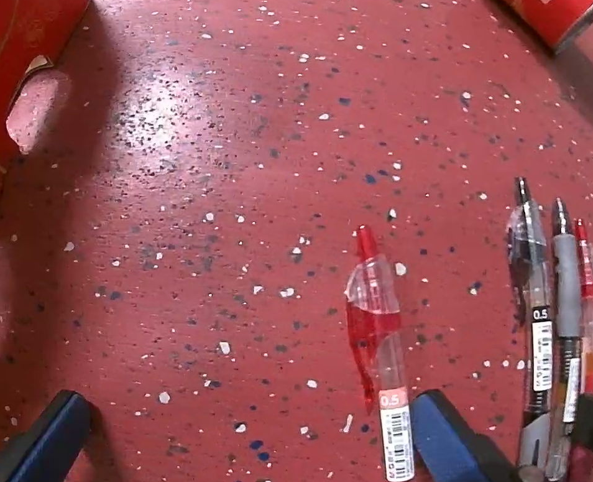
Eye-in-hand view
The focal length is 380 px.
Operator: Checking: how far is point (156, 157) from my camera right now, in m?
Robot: 0.121 metres
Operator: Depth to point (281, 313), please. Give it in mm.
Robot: 112 millimetres
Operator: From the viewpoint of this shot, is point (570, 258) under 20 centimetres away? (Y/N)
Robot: Y
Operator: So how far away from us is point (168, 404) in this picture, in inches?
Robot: 4.0 inches
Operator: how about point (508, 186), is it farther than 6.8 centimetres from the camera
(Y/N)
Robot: Y
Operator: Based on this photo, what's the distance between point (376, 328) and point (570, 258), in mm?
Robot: 88 millimetres
